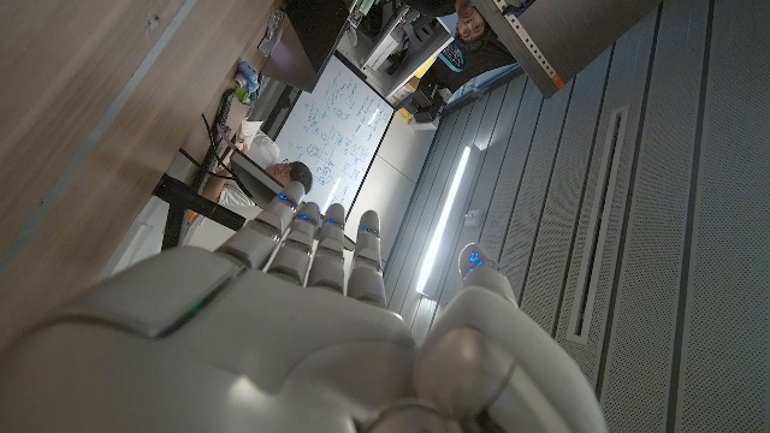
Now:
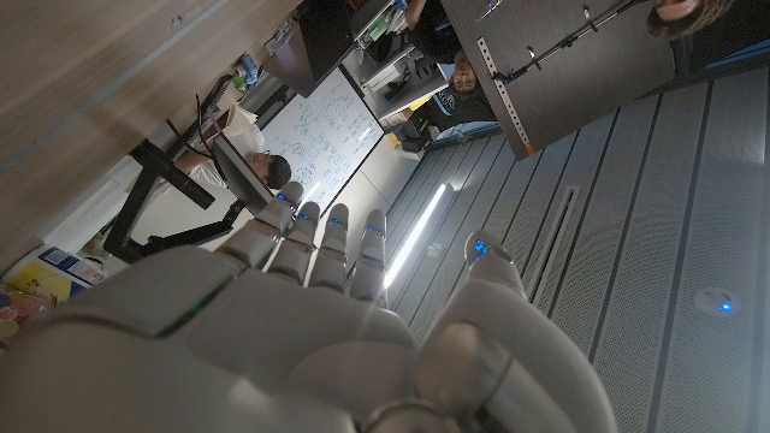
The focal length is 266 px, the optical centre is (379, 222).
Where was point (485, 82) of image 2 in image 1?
[495, 21]
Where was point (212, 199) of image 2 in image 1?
[242, 219]
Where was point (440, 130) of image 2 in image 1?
[452, 90]
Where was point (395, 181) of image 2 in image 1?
[415, 157]
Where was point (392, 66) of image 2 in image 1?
[389, 37]
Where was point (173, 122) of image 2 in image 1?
[188, 151]
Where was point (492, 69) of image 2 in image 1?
[501, 4]
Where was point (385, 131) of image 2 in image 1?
[395, 108]
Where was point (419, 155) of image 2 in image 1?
[434, 124]
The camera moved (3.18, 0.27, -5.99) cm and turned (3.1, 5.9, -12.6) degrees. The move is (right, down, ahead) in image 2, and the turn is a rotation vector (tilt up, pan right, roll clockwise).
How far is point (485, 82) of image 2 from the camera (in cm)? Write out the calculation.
In image 1: (495, 21)
Lens distortion: small, but non-square pixels can throw off triangulation
Estimated depth ~ 181.7 cm
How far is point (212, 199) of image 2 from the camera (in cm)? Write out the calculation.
In image 1: (242, 219)
Lens distortion: small
Corrected for the turn = (242, 219) rotated by (-3.1, -5.9, 12.6) degrees = (209, 199)
Disparity in x = 209 - 212 = -3 px, too small to triangulate
Estimated depth ~ 63.3 cm
